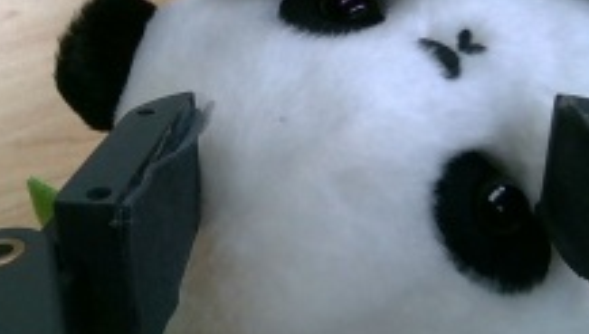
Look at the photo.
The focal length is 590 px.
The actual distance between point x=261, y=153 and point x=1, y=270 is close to 51 mm.
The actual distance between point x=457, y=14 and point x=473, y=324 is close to 59 mm.
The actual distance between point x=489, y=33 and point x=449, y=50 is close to 9 mm.
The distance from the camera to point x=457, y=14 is 115 mm.
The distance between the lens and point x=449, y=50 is 114 mm.
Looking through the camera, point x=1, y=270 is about 61 mm away.
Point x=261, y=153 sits 104 mm from the camera.
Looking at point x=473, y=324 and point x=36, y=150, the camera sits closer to point x=473, y=324.
